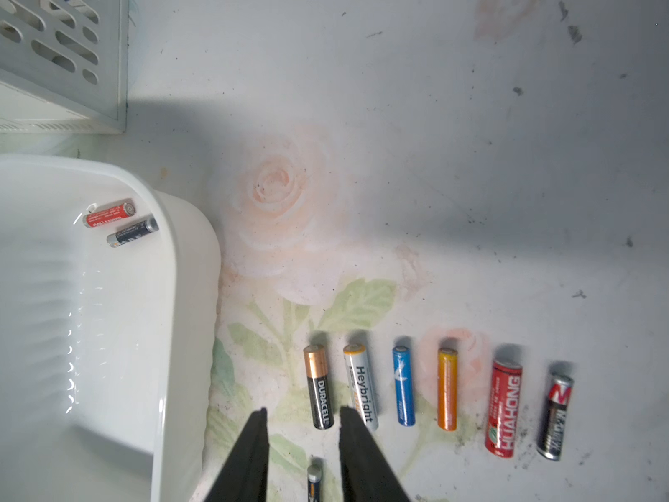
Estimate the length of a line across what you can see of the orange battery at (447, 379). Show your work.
True span: about 4.5 cm
Opposite edges: (447, 348), (447, 430)
Apparent span = 430 - 348 = 82 px
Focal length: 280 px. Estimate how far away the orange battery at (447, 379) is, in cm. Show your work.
Depth = focal length * true span / apparent span = 280 * 4.5 / 82 = 15.4 cm
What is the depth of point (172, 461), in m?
0.16
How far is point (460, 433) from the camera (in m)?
0.17
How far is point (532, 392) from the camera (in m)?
0.16
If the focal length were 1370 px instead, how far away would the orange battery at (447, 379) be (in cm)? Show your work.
Depth = focal length * true span / apparent span = 1370 * 4.5 / 82 = 75.2 cm
